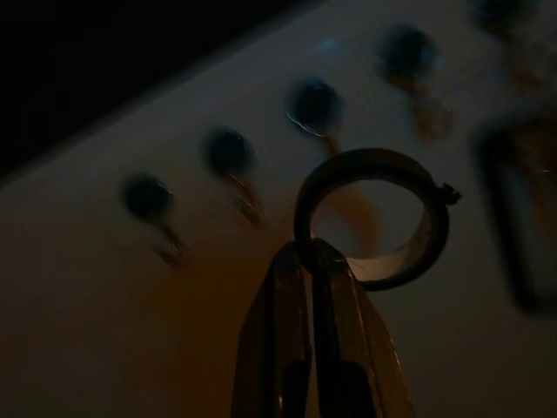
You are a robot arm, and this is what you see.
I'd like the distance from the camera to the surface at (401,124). The depth is 153 millimetres.
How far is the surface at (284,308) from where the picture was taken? Roughly 78 millimetres from the viewpoint.
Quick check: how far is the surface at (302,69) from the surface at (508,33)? Close to 90 millimetres.
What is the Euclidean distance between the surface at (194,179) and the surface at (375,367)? Straight line: 121 millimetres.
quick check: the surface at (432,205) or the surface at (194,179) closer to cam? The closer one is the surface at (432,205).
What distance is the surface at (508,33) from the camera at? Somewhere near 147 millimetres.
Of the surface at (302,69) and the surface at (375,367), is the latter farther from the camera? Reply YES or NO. NO
